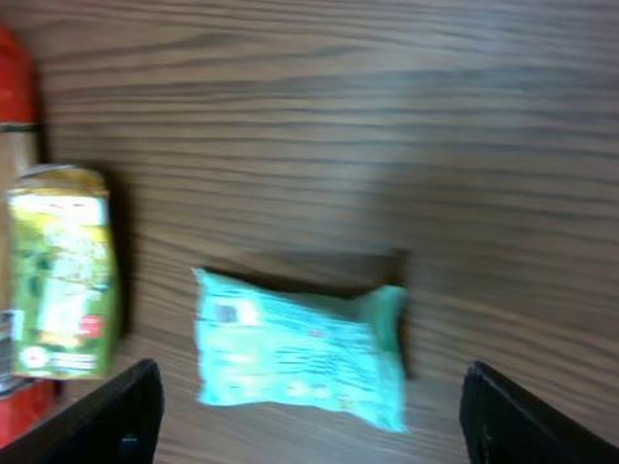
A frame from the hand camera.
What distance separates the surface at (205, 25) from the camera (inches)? 8.9 inches.
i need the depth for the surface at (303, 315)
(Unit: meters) 0.226 meters.
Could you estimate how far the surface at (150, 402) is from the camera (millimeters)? 90 millimeters.
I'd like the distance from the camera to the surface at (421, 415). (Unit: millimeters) 250 millimeters.
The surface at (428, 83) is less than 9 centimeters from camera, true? No.
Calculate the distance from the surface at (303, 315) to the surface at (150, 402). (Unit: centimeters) 14.0 centimeters.
